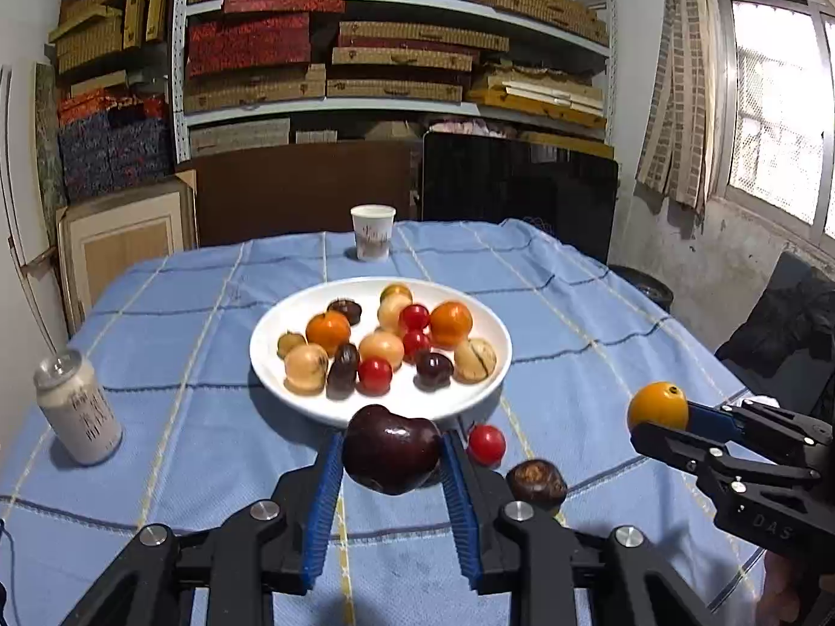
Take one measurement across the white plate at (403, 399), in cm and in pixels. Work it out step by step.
True span ~ 25.0 cm
Opposite edges: (250, 358), (511, 342)
Apparent span = sqrt((511 - 250)**2 + (358 - 342)**2) = 261 px
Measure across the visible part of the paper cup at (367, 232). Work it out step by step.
True span ~ 6.0 cm
Opposite edges: (354, 232), (391, 232)
Apparent span = 391 - 354 = 37 px
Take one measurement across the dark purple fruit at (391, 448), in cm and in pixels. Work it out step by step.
True span ~ 2.6 cm
Opposite edges: (378, 491), (401, 416)
Apparent span = sqrt((401 - 378)**2 + (491 - 416)**2) = 78 px
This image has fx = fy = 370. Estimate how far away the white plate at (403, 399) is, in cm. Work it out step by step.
Distance = focal length * true span / apparent span = 370 * 25.0 / 261 = 35.4 cm
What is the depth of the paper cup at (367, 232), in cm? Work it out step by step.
Distance = focal length * true span / apparent span = 370 * 6.0 / 37 = 60.0 cm
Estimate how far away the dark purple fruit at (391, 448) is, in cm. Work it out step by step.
Distance = focal length * true span / apparent span = 370 * 2.6 / 78 = 12.3 cm
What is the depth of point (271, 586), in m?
0.065
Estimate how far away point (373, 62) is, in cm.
106.2
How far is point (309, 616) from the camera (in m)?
0.176
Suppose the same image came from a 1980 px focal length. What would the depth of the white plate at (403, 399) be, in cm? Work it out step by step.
Distance = focal length * true span / apparent span = 1980 * 25.0 / 261 = 189.7 cm
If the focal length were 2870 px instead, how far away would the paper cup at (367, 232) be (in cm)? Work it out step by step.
Distance = focal length * true span / apparent span = 2870 * 6.0 / 37 = 465.4 cm
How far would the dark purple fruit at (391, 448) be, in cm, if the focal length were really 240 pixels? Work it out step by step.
Distance = focal length * true span / apparent span = 240 * 2.6 / 78 = 8.0 cm
